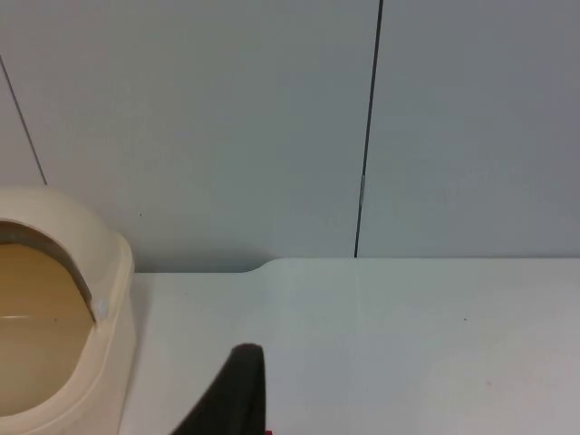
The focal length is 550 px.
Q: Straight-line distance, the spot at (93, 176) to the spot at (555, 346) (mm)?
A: 585
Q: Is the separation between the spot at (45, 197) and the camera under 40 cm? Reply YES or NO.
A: NO.
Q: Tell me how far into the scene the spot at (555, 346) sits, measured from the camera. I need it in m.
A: 0.65
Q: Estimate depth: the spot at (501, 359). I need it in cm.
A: 64
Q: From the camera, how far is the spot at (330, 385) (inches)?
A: 24
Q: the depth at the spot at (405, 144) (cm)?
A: 63
